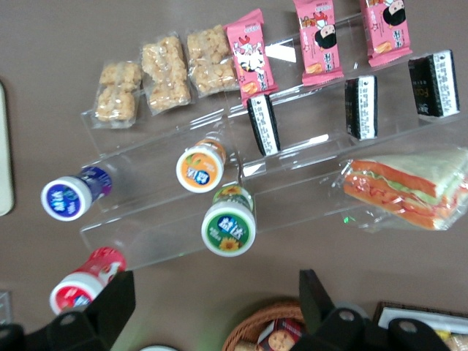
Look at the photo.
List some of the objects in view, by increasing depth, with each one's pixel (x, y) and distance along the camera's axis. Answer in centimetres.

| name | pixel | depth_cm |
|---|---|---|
| wrapped sandwich | [428, 189] | 26.0 |
| black small box | [433, 76] | 32.4 |
| black small box | [360, 92] | 33.0 |
| orange gum bottle | [199, 169] | 33.4 |
| black small box | [260, 110] | 34.1 |
| pink snack packet | [385, 24] | 37.9 |
| pink snack packet | [316, 17] | 38.1 |
| pink snack packet | [245, 36] | 39.2 |
| cookie packet | [211, 71] | 42.2 |
| cookie packet | [166, 86] | 43.5 |
| cookie packet | [115, 105] | 43.7 |
| cookie packet | [281, 334] | 52.7 |
| clear plastic tray | [148, 216] | 53.2 |
| brown wicker basket | [249, 330] | 55.9 |

